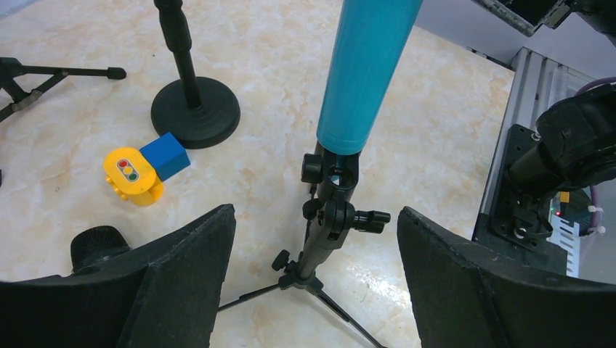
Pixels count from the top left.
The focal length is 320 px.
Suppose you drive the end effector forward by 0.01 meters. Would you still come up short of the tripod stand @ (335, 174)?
Yes.
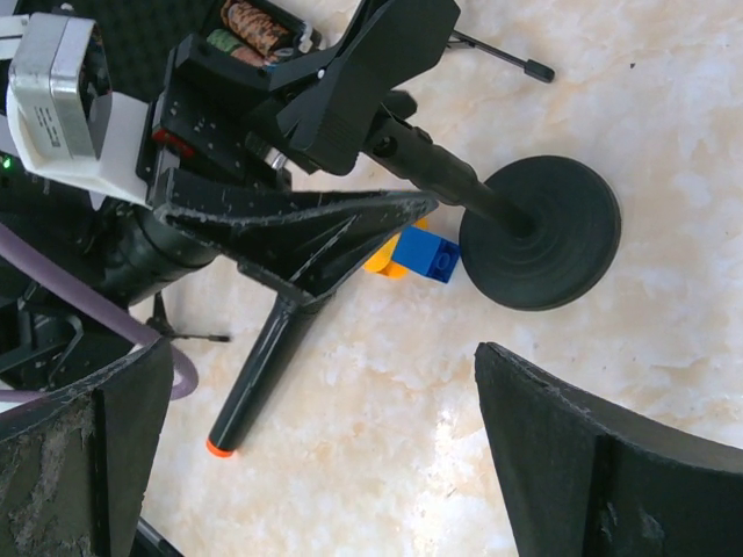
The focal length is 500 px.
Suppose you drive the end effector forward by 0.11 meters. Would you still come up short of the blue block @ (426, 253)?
Yes.
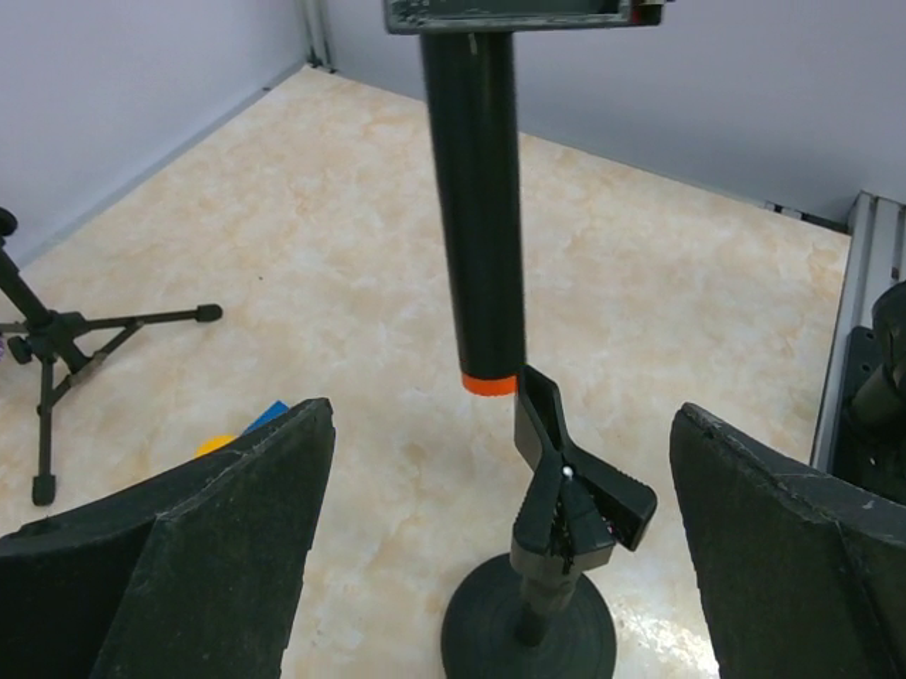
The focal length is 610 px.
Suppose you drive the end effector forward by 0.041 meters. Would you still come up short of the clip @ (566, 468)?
No.
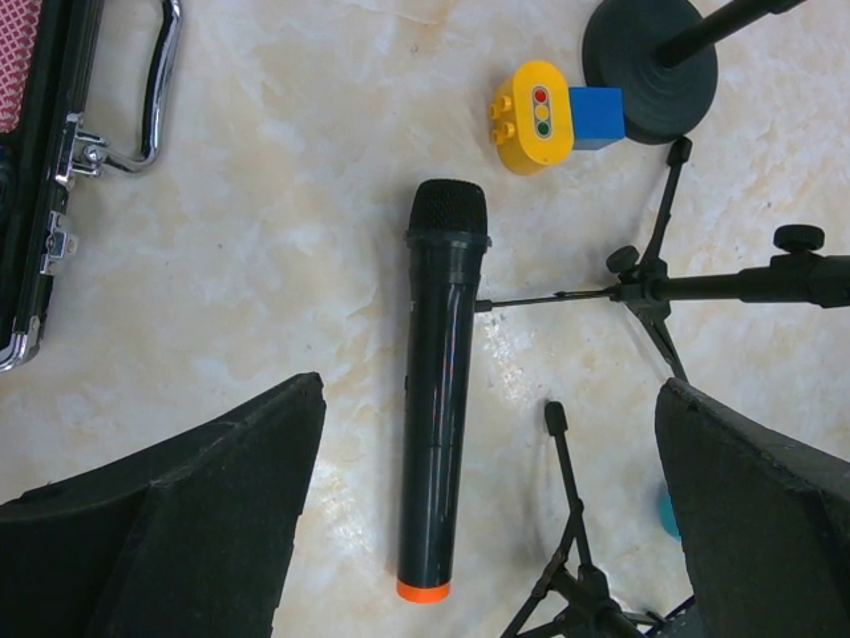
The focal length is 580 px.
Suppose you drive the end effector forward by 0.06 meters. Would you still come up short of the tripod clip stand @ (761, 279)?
Yes.
